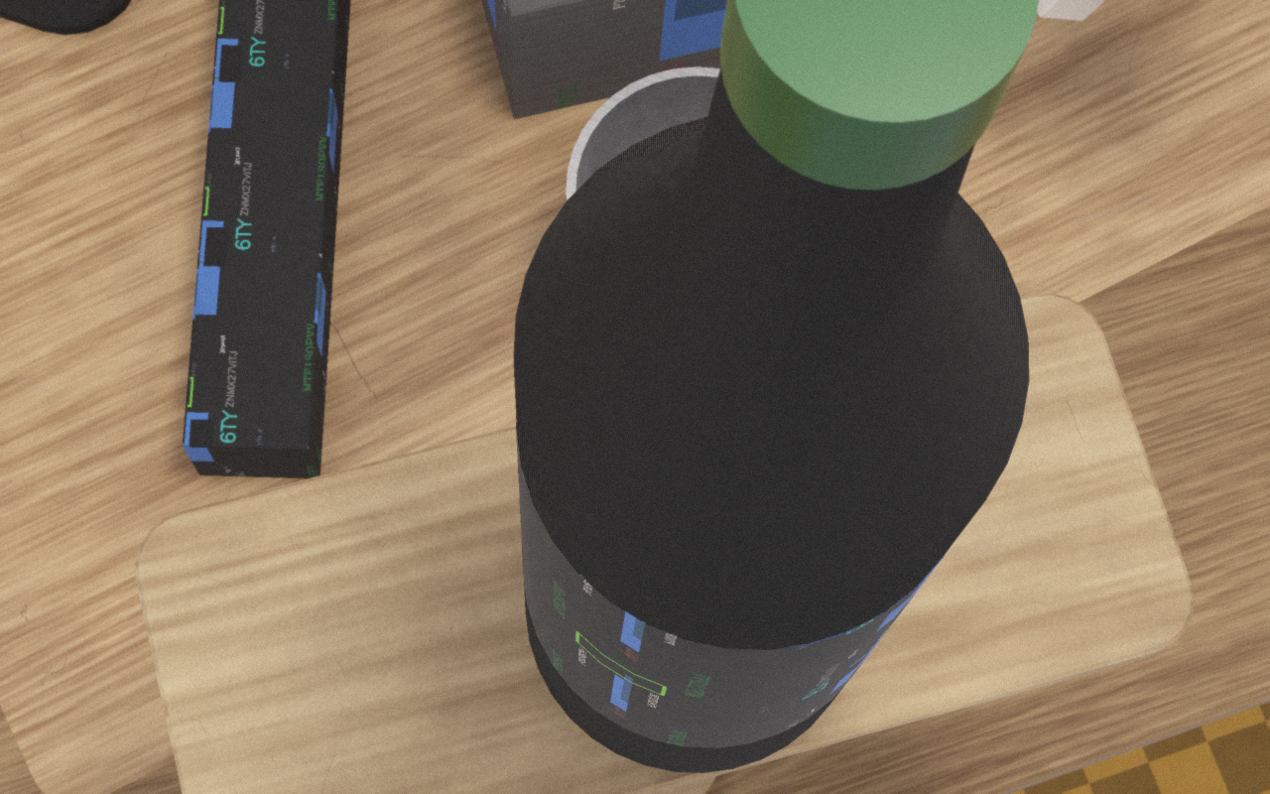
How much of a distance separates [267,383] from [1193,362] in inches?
12.60

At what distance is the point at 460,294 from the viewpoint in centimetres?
77.8

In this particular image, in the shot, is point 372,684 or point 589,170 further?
point 589,170

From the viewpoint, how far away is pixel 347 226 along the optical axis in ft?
2.572

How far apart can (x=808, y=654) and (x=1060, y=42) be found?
0.501 metres

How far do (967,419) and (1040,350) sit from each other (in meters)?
0.227

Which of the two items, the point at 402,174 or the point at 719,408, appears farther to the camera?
the point at 402,174

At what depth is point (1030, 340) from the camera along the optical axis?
527 mm

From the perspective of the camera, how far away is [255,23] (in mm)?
762

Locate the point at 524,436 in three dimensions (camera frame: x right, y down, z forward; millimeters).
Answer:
(-17, 6, 333)

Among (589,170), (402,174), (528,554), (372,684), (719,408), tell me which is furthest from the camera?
(402,174)

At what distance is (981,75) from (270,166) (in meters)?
0.557

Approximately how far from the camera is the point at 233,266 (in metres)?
0.737

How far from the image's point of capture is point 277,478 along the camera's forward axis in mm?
756

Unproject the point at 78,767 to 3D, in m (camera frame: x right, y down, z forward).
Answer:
(-0.181, 0.121, 0.726)

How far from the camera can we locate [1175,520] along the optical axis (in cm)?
76.4

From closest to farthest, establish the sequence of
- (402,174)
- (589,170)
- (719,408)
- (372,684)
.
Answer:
(719,408) < (372,684) < (589,170) < (402,174)

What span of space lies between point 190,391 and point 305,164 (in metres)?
0.087

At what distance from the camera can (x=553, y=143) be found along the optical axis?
79.6cm

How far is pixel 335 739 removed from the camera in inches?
19.42

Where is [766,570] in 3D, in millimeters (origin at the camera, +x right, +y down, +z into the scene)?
(18, 24, 310)

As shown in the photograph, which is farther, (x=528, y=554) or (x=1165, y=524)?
(x=1165, y=524)

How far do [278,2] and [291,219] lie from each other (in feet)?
0.263
